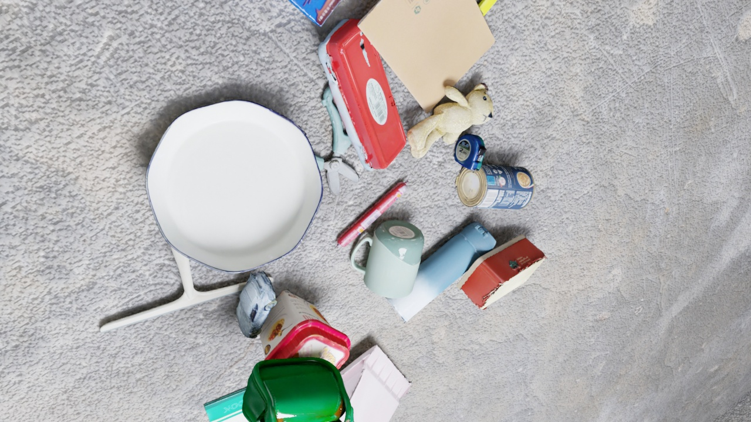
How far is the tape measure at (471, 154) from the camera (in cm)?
85.4
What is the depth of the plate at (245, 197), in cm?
65.9
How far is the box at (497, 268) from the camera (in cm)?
97.8
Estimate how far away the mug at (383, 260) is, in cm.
87.3
